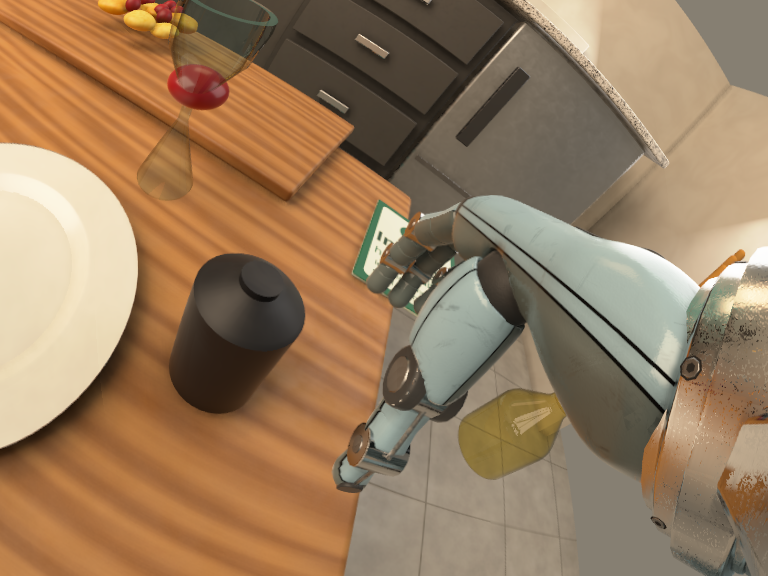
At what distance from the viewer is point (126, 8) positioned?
581mm

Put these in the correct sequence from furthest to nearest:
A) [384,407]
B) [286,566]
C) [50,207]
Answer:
1. [50,207]
2. [286,566]
3. [384,407]

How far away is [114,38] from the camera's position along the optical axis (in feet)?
1.941

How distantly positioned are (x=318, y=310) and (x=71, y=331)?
33.4 cm

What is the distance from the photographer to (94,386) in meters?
0.267

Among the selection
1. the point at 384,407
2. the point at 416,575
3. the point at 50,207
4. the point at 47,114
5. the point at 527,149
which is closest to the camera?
the point at 384,407

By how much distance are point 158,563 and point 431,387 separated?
29.9 centimetres

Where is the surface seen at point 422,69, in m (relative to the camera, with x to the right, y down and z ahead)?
(0.188, -1.067, 1.575)

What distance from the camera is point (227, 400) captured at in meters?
0.316

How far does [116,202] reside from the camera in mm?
377

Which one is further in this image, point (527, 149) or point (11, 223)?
point (527, 149)

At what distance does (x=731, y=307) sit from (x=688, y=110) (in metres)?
3.291

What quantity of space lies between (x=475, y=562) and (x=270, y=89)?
1855 millimetres

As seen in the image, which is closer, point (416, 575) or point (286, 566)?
point (286, 566)

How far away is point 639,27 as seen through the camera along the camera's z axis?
1683 mm

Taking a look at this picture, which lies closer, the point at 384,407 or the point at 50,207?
the point at 384,407

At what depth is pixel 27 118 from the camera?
1.163 feet

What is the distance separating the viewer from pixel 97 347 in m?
0.272

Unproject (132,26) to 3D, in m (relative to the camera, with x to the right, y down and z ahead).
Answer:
(-0.588, -0.611, 0.562)

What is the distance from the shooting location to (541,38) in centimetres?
141.5

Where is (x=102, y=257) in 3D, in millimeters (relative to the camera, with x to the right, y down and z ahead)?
(-317, -34, 329)

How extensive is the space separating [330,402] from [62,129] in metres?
0.609

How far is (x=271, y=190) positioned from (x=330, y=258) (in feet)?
0.556
